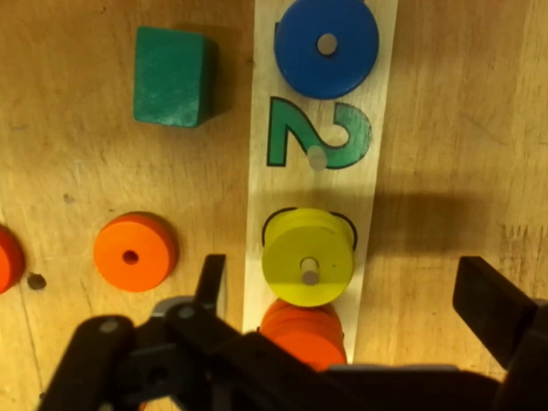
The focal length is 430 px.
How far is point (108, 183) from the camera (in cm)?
19.6
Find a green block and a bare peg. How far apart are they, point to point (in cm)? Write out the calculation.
Green block: at (167, 79), depth ≈ 14.8 cm
Bare peg: at (317, 158), depth ≈ 18.5 cm
Gap across the image ≈ 6.1 cm
Depth gap = 18.5 - 14.8 = 3.7 cm
Total distance = sqrt(gap across the image^2 + depth gap^2) = sqrt(6.1^2 + 3.7^2) = 7.1 cm
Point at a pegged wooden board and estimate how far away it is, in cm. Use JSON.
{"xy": [307, 190], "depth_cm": 19.1}
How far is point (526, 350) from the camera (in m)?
0.092
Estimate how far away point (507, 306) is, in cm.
12.9
